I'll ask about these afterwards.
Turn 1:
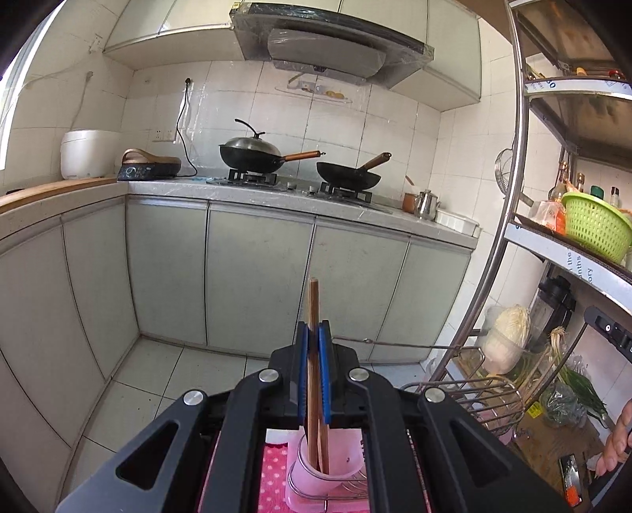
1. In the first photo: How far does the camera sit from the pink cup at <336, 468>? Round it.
0.16 meters
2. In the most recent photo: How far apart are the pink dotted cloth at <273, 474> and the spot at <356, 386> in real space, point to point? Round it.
0.32 meters
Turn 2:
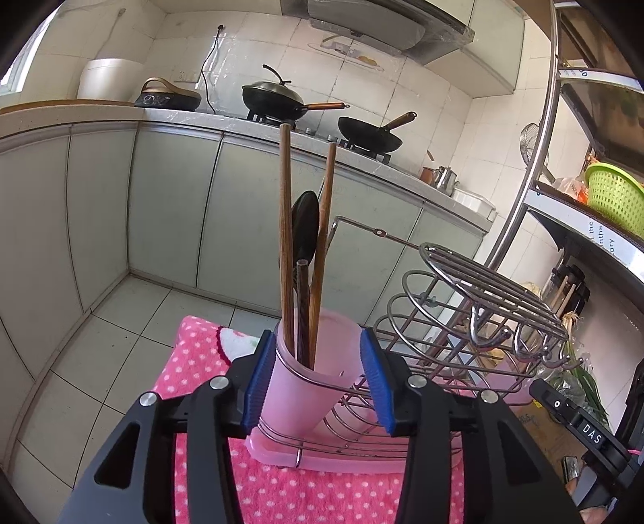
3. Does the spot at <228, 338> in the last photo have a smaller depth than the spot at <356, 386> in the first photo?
no
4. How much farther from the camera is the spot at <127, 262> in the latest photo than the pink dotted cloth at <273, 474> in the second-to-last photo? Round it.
0.65 meters
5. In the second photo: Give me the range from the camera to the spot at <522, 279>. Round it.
0.72 meters
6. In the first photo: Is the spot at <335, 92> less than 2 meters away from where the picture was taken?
yes
